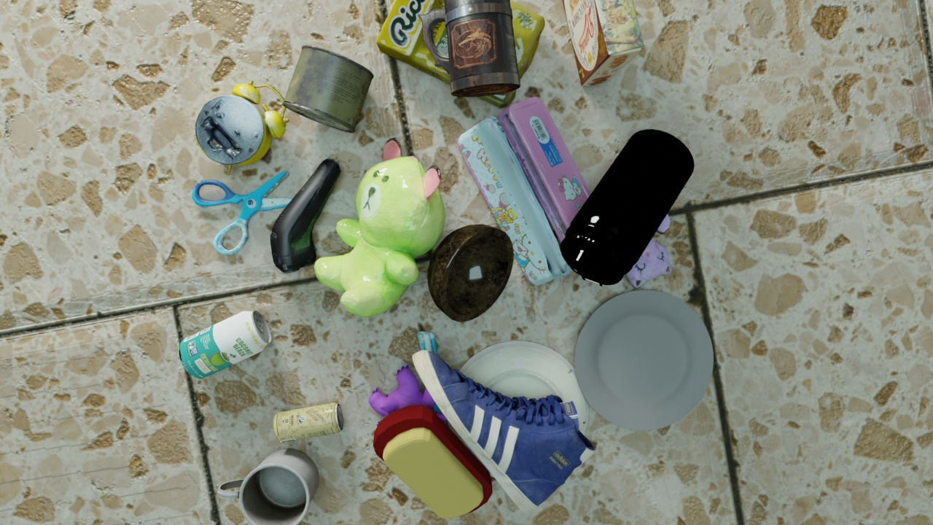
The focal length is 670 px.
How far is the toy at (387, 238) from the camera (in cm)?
79.9
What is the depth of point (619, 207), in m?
0.726
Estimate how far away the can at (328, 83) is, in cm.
79.8
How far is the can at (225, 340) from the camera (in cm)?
82.8
